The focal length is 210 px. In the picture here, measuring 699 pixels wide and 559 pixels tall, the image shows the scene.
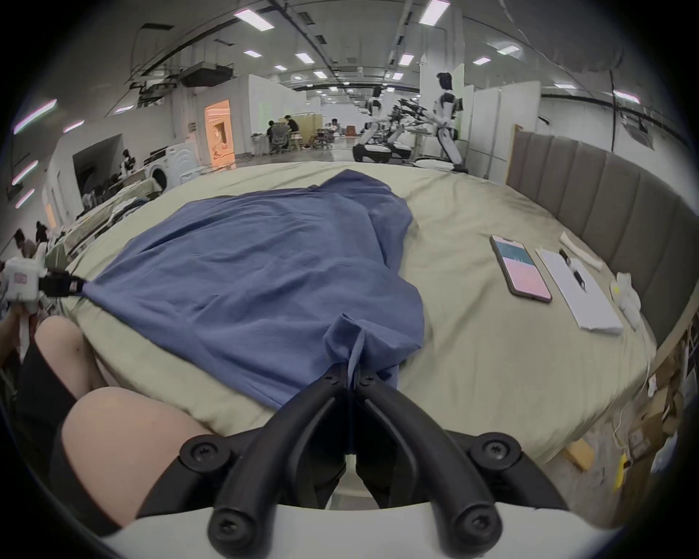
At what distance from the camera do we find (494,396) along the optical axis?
12.2 centimetres

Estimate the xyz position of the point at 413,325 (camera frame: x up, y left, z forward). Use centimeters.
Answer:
(-3.8, -5.3, 16.3)

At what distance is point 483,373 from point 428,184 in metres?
0.64

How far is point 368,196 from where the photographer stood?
0.41 meters

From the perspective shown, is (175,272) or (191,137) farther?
(191,137)

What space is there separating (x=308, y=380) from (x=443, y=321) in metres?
0.14

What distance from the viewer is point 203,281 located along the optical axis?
219 millimetres

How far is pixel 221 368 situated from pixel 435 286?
229mm

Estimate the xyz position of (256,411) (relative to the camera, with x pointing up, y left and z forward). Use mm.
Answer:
(-95, 67, 120)

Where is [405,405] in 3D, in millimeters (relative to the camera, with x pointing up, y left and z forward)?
(-51, -23, 72)

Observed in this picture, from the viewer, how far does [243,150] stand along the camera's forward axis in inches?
231.33

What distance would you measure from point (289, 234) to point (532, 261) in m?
0.41

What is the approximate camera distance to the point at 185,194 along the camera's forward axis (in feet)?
2.17

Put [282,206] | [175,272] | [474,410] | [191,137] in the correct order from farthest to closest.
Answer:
[191,137]
[282,206]
[175,272]
[474,410]

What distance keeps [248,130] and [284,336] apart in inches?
318.77

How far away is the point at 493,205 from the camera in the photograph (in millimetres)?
506

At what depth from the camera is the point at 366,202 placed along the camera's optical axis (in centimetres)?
39.3

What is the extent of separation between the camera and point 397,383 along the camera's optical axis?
12.9 cm

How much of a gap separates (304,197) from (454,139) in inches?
104.52

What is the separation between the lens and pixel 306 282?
0.654 ft

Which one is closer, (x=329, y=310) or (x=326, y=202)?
(x=329, y=310)

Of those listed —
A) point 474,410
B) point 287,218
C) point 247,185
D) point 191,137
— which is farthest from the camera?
point 191,137

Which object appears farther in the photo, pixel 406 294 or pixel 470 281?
pixel 470 281
